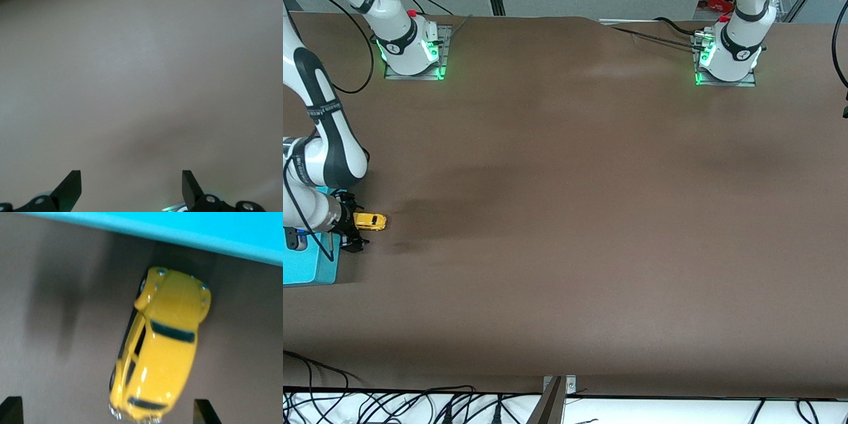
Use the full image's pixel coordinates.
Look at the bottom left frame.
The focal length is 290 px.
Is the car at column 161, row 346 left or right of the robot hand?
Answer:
Right.
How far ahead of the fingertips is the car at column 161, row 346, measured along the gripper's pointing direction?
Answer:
2cm.
